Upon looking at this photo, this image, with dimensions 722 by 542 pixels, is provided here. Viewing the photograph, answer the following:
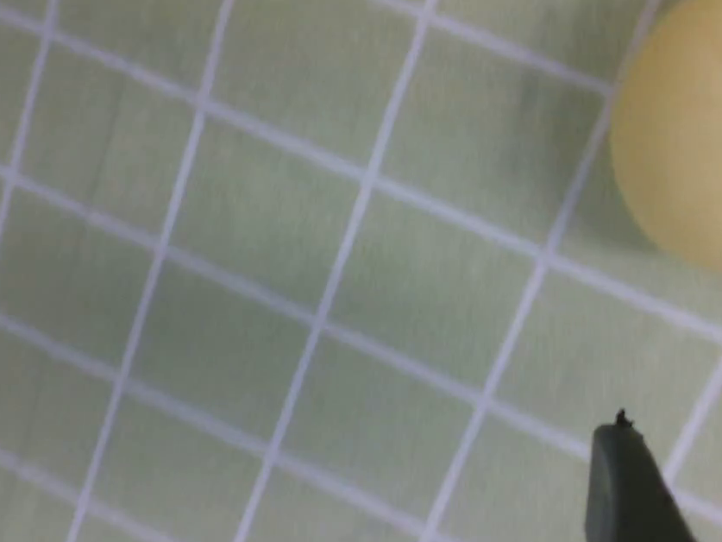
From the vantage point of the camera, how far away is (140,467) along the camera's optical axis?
0.25 m

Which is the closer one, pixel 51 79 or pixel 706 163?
pixel 706 163

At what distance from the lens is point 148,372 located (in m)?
0.24

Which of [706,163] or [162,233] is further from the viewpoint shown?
[162,233]

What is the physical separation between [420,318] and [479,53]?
0.07 meters

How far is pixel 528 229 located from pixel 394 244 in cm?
3.6

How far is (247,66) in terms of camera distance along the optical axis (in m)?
0.22

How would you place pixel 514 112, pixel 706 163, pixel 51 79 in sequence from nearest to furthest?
1. pixel 706 163
2. pixel 514 112
3. pixel 51 79

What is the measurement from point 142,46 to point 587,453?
0.17 m

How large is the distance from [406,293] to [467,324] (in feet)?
0.06

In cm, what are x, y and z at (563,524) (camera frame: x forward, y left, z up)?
(20.5, -5.4, -6.8)

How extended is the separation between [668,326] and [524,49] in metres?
0.08

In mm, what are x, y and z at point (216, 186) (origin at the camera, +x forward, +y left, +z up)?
(225, 41, 24)

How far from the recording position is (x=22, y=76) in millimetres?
245

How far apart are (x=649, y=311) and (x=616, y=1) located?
0.07 metres

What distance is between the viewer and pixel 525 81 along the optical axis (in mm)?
190

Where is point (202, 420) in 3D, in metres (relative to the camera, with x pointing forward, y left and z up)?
(0.238, 0.048, -0.045)

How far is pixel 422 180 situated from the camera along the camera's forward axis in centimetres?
20.3

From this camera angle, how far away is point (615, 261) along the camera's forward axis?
191 millimetres

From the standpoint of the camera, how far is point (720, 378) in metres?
0.18

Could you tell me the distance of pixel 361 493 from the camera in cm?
22.6

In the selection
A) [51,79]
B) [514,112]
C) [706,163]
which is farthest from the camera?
[51,79]
